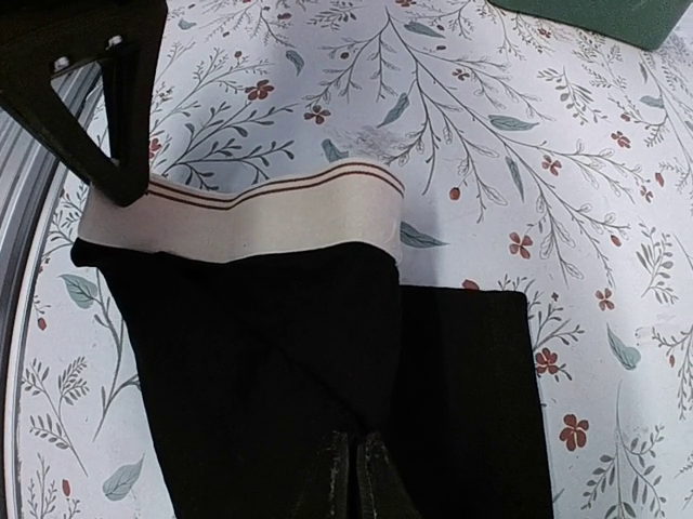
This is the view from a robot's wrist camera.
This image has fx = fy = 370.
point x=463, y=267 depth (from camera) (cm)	16.3
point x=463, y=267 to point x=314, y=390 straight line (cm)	8.6
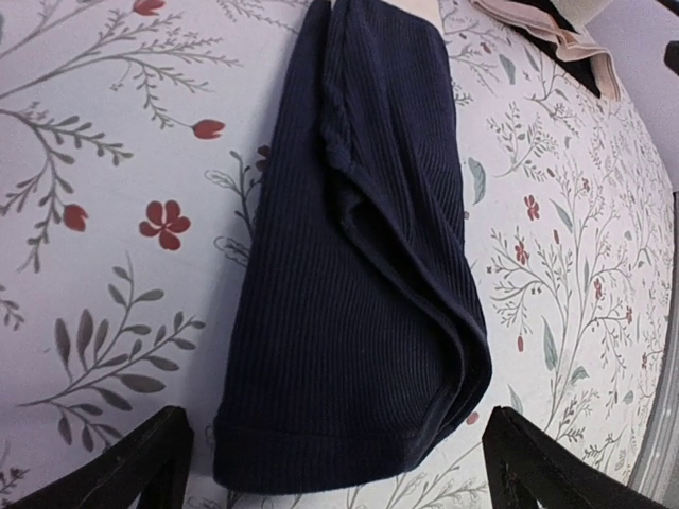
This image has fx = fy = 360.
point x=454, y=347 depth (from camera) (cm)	13.2
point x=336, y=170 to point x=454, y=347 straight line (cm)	8.1
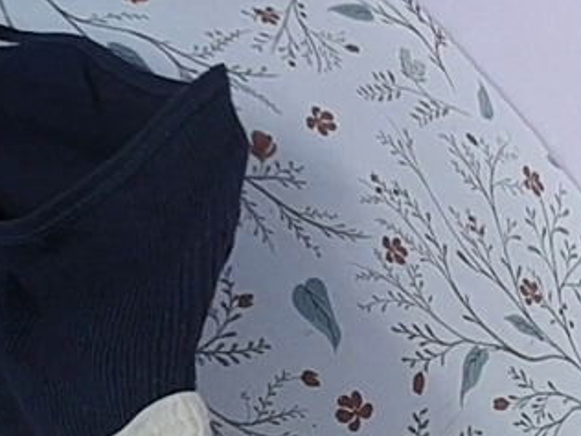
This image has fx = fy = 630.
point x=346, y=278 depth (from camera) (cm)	27.9
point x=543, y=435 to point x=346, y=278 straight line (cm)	13.4
